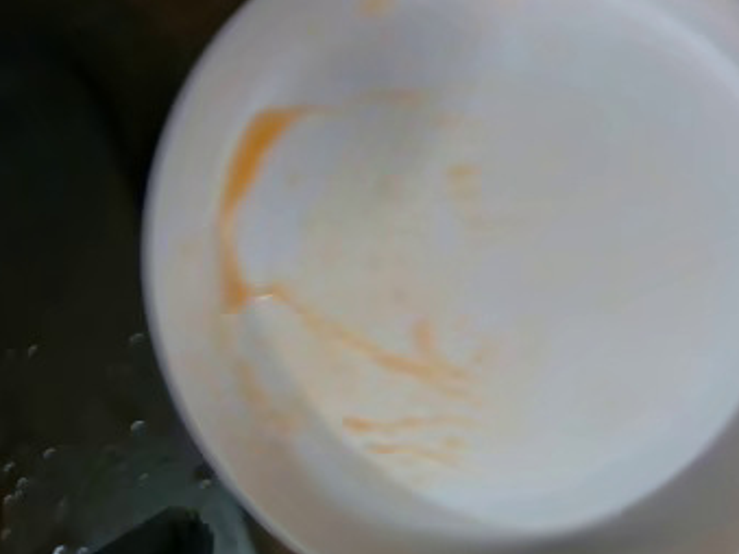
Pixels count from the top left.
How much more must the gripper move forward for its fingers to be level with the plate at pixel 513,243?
Approx. 11.7 cm.

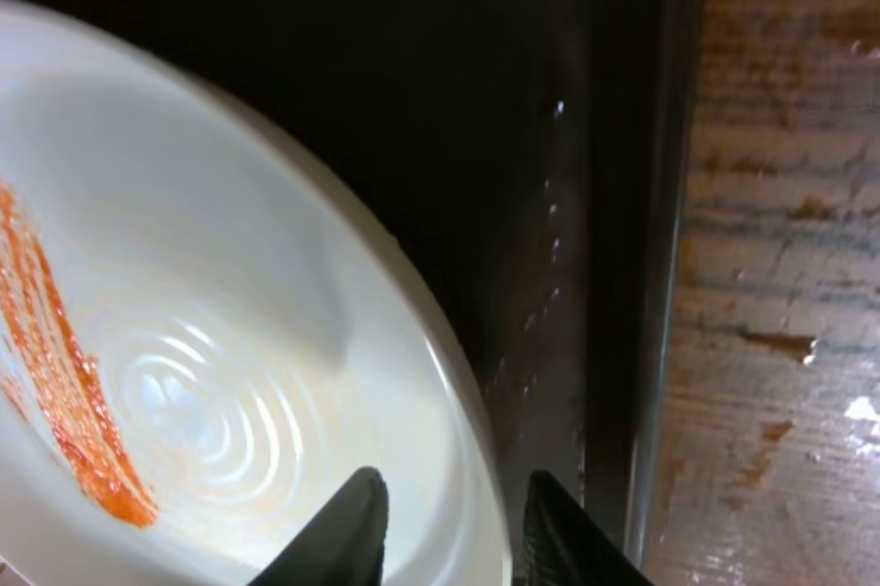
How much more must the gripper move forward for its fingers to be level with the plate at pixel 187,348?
Approx. 4.5 cm.

